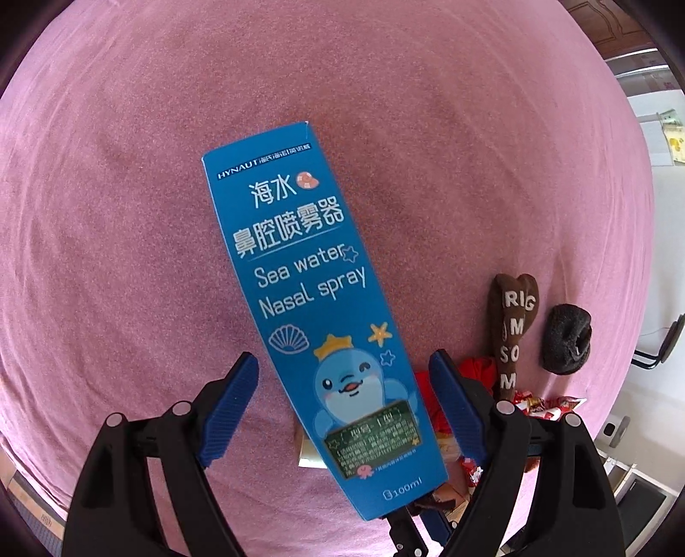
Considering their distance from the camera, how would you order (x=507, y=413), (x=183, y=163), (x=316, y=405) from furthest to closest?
(x=183, y=163) > (x=316, y=405) > (x=507, y=413)

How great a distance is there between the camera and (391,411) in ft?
0.308

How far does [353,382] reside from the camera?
0.303 feet

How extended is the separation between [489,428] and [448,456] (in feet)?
0.397

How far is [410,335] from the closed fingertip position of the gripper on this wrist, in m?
0.048

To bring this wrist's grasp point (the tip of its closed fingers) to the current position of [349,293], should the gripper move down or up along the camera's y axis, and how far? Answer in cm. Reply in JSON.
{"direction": "up", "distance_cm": 3.2}

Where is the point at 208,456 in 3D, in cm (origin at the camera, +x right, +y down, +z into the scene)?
(-4.0, 5.1, 5.9)

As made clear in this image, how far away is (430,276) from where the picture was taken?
0.155m

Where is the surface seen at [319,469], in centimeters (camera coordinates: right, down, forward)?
(-1.7, 12.9, 15.4)

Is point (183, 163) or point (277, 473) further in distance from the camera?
point (277, 473)

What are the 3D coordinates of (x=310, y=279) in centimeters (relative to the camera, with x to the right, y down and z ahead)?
(-1.2, -0.3, 9.4)

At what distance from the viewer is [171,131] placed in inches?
4.36

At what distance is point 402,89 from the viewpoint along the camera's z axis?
13.7 cm

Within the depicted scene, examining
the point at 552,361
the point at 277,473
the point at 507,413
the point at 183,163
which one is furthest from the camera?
the point at 552,361

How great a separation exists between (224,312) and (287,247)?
64 mm

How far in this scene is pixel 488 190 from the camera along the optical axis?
15.9cm

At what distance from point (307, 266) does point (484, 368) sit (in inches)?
5.54

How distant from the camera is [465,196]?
0.155 m

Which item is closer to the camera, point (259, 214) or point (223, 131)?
point (259, 214)

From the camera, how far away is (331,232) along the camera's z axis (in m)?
0.097

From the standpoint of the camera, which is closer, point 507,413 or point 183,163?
point 507,413

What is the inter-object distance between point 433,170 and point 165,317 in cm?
18.3

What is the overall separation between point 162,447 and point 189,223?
11.1 centimetres

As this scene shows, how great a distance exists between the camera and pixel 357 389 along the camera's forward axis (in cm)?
9.2

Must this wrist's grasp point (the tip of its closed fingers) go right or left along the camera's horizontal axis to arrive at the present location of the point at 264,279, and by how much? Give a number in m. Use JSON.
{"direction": "left", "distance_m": 0.028}

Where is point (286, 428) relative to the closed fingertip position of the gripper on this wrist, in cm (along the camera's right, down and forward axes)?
(-3.5, 5.4, 1.4)

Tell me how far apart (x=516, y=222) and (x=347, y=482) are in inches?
7.98
